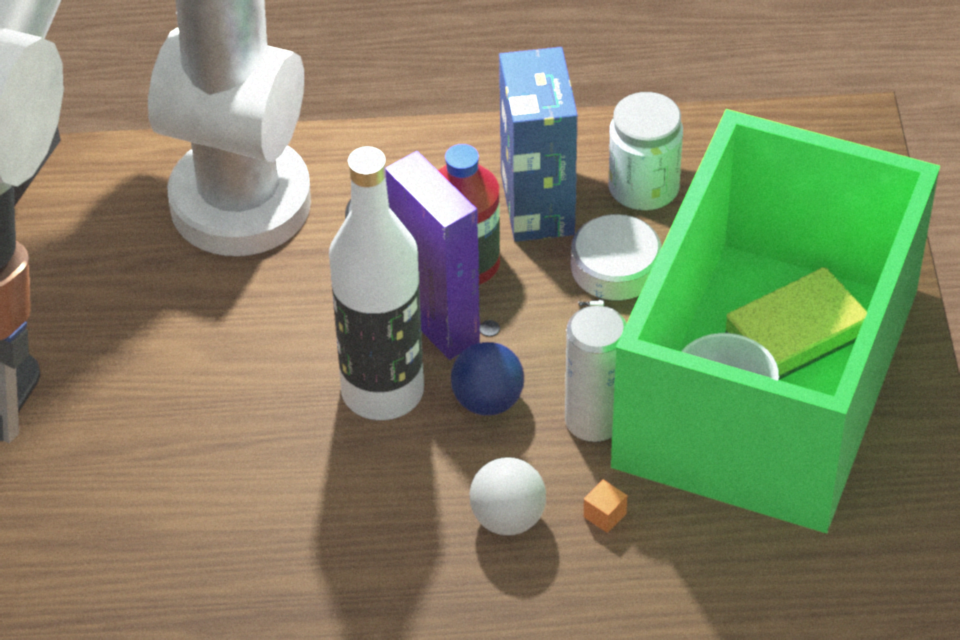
> What is the depth value of the coin @ x=489, y=328? Report lengths in metres. Leave out the unit.
2.35
> Measure how far the ball @ x=507, y=496 and the sponge @ x=801, y=321 are from each other. Report lengths in metres. Leave out the unit.
0.35
> Looking at this photo, what's the depth of the can @ x=591, y=372? Report lengths in metres. Leave out the unit.
2.19
> How far off is the point at x=751, y=270 from whoever took this picture? Report lengths in metres. Leave out the unit.
2.39
> Could you work out the distance between the can @ x=591, y=372 and the point at x=751, y=270? Report lengths in metres. Leave out the unit.
0.28
> From where this photo was taken, how far away is the sponge @ x=801, y=321? Report lengths in metres. Leave out the unit.
2.31
> Camera distance of the ball @ x=507, y=496? Report lengths in metres. Leave out the unit.
2.15
> How far is the point at x=679, y=396 from me, looking through this camera? Report lengths in metres. Leave out the unit.
2.14
